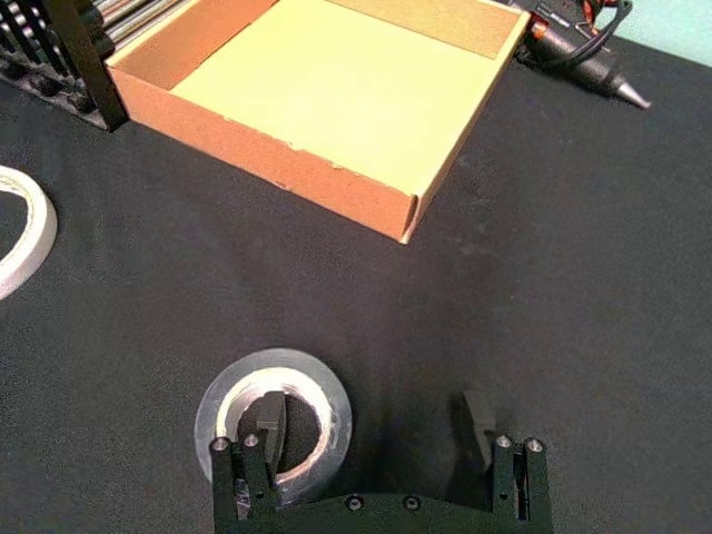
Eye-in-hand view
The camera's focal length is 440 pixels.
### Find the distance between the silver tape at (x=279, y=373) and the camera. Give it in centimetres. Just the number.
19.1

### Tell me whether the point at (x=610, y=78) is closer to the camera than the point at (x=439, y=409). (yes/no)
No.

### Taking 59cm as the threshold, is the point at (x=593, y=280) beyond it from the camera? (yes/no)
No.

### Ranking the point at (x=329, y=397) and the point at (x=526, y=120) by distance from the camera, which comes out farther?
point at (x=526, y=120)

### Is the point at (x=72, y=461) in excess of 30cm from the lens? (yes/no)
No.

